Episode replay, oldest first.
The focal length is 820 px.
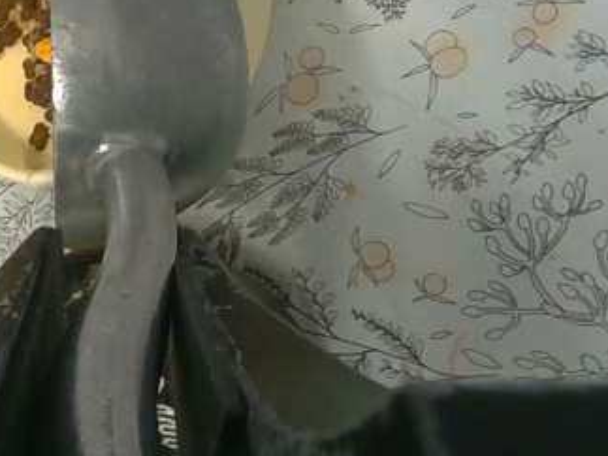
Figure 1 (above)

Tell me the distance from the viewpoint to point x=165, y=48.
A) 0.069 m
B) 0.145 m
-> B
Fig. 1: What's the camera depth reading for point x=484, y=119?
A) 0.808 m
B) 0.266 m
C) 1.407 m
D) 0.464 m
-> B
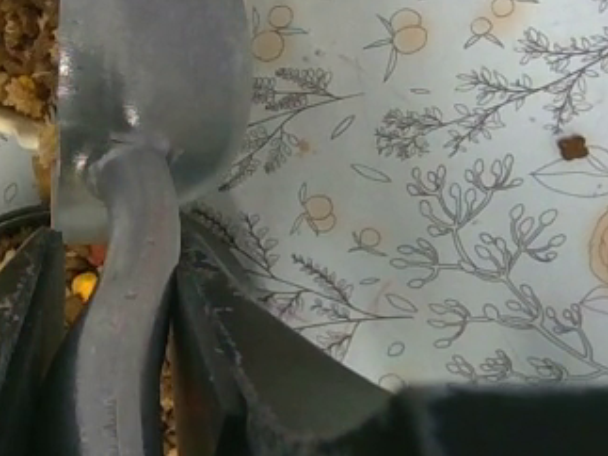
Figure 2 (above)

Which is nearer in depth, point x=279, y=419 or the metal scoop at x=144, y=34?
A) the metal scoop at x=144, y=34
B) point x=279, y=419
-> B
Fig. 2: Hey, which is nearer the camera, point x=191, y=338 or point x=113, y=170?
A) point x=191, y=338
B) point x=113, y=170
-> A
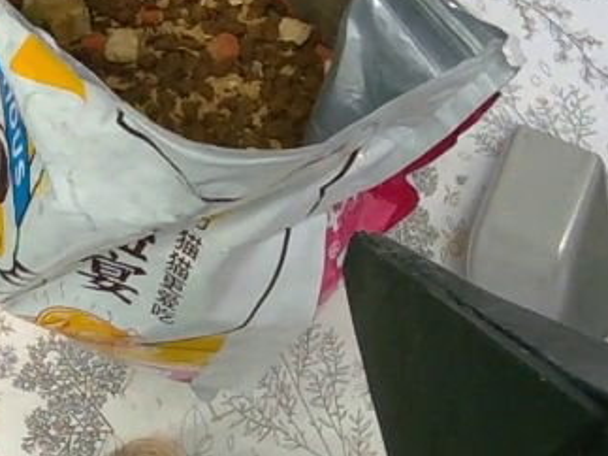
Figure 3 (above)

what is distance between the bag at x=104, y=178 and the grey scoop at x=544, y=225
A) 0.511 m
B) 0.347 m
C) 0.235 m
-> B
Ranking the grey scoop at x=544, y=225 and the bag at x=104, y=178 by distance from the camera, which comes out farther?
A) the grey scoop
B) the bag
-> A
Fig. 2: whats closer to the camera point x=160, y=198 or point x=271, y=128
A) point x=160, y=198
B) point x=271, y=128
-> A
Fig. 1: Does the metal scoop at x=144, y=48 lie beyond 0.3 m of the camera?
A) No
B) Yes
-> A
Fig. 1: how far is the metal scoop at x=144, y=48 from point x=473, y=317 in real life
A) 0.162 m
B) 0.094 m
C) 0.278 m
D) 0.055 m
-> A
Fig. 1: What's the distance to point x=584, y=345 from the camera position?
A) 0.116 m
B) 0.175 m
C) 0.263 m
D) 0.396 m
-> C
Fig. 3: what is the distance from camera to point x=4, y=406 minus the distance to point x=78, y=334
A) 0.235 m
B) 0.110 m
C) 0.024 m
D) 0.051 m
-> B
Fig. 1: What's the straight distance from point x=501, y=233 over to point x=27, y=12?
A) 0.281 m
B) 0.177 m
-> B
